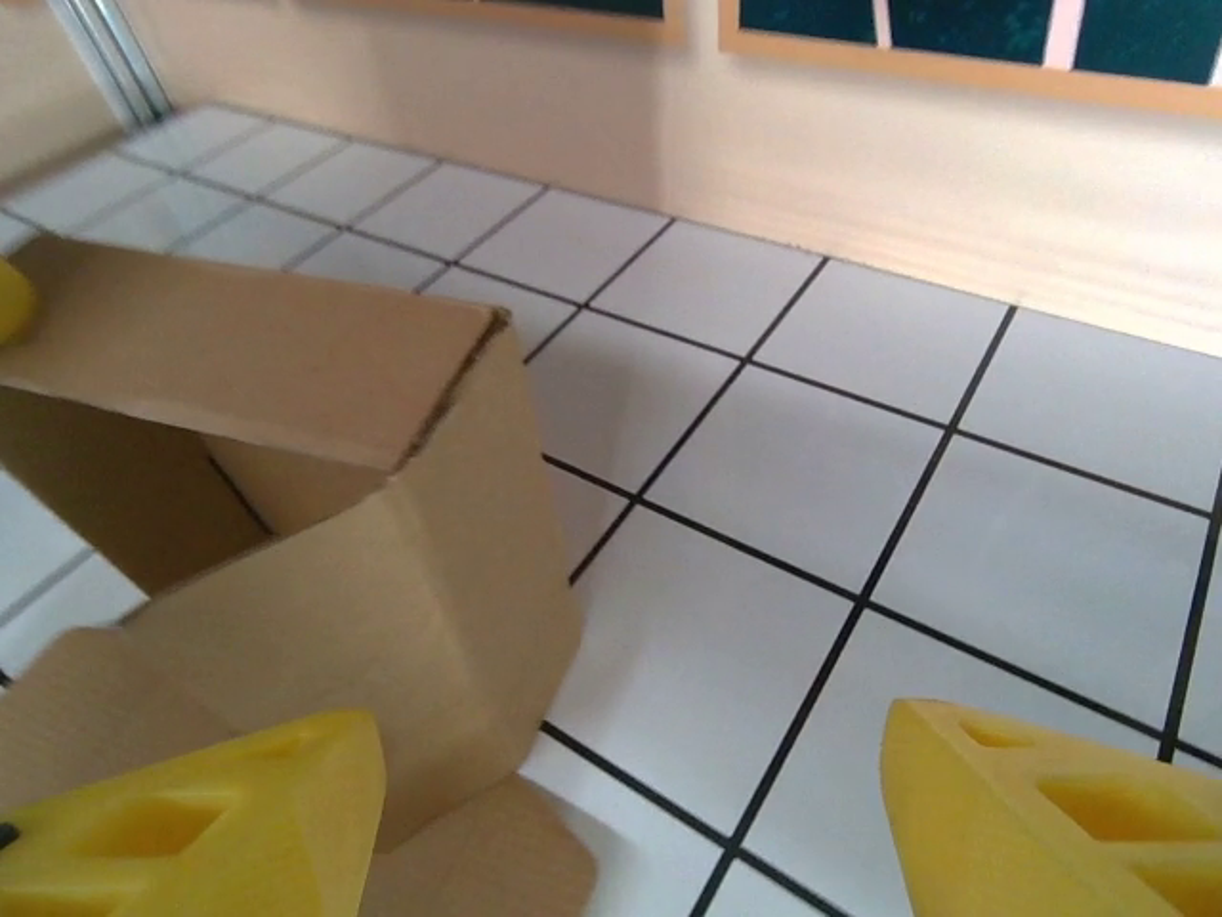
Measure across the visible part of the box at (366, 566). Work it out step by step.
True size ~ 16.0 cm
Opposite edges: (64, 520), (572, 598)
Apparent size = sqrt((572 - 64)**2 + (598 - 520)**2) = 514 px
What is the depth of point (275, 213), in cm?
53.0
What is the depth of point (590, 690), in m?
0.267
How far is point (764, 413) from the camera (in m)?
0.347
